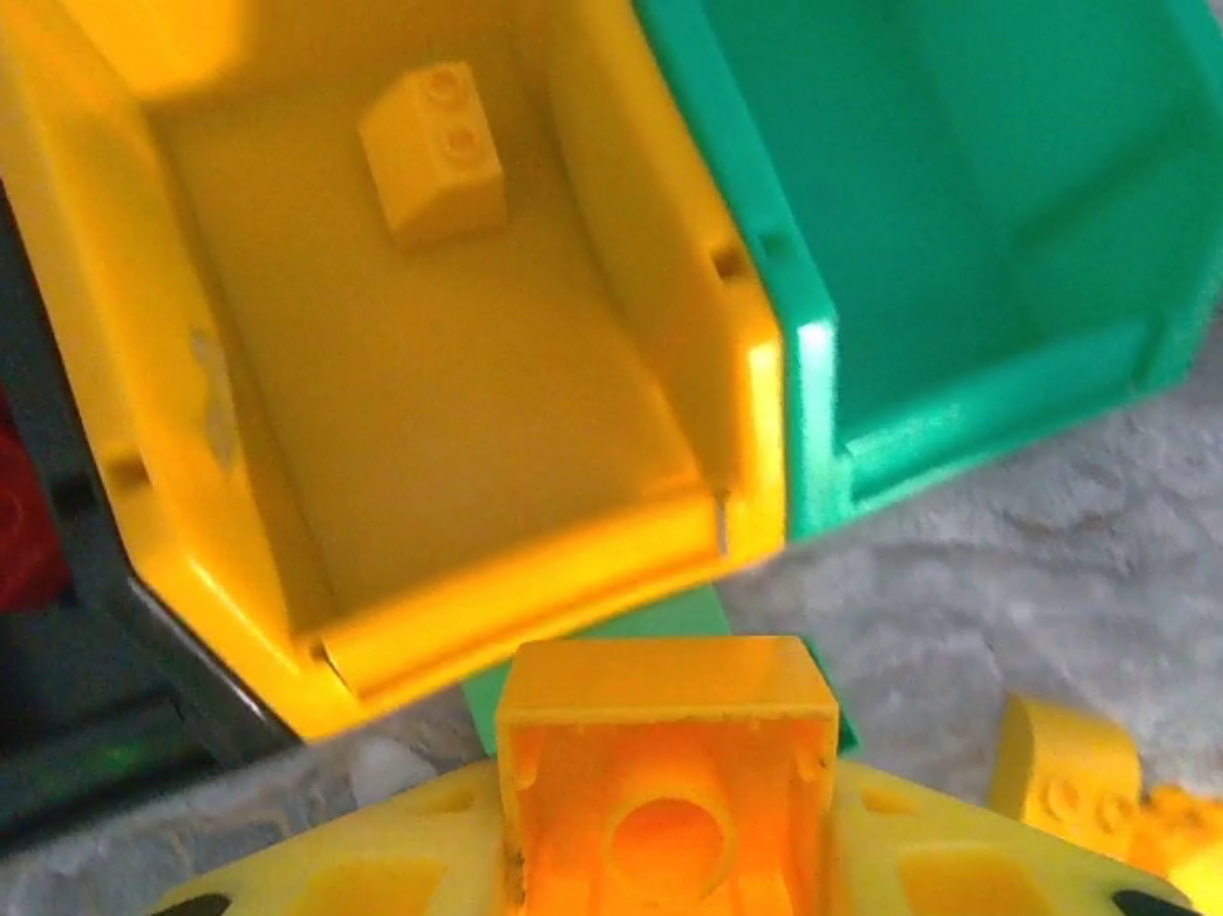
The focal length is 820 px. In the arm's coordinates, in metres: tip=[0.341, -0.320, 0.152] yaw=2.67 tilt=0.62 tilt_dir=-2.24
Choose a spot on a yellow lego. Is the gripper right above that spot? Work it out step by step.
Yellow lego: pixel (1067, 764)
Where the gripper would land: (663, 811)
Gap right in the image ~ 0.124 m
Gap up in the image ~ -0.016 m (measured in the arm's xy plane; from this camera angle, the point appears above the landing spot)
Image right, in the arm's axes = (cos(yaw), sin(yaw)) = (cos(2.67), sin(2.67)) = (-0.891, 0.454)
Image up, in the arm's axes = (-sin(yaw), cos(yaw)) = (-0.454, -0.891)
Move = gap right * image right + gap up * image up = 0.124 * (-0.891, 0.454) + (-0.016) * (-0.454, -0.891) = (-0.103, 0.071) m
Goal = tip + move = (0.341, -0.320) + (-0.103, 0.071) = (0.238, -0.249) m
Length of the move = sqrt((-0.103)**2 + 0.071**2) = 0.125 m
Lined up (within 0.02 m)? 0.125 >= 0.02, so no
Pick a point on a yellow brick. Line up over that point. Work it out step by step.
Yellow brick: pixel (429, 147)
Where the gripper would land: (663, 811)
Gap right in the image ~ -0.045 m
Gap up in the image ~ 0.139 m
Image right, in the arm's axes = (cos(yaw), sin(yaw)) = (cos(2.67), sin(2.67)) = (-0.891, 0.454)
Image up, in the arm's axes = (-sin(yaw), cos(yaw)) = (-0.454, -0.891)
Move = gap right * image right + gap up * image up = -0.045 * (-0.891, 0.454) + 0.139 * (-0.454, -0.891) = (-0.023, -0.144) m
Goal = tip + move = (0.341, -0.320) + (-0.023, -0.144) = (0.318, -0.464) m
Length of the move = sqrt((-0.023)**2 + (-0.144)**2) = 0.146 m
Lined up already (within 0.02 m)? 0.146 >= 0.02, so no
